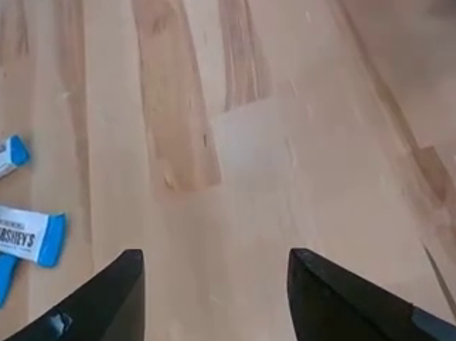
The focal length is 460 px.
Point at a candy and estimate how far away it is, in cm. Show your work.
Position in the image: (12, 231)
Edges: (0, 251), (8, 206)
Apparent size = √((8 − 0)² + (251 − 206)²) = 46 px
Physical size ≈ 2.9 cm
Depth = focal length × physical size / apparent size = 460 × 2.9 / 46 = 29.0 cm
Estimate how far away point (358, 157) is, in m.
0.242
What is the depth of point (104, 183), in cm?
29.9
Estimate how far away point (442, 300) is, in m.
0.200
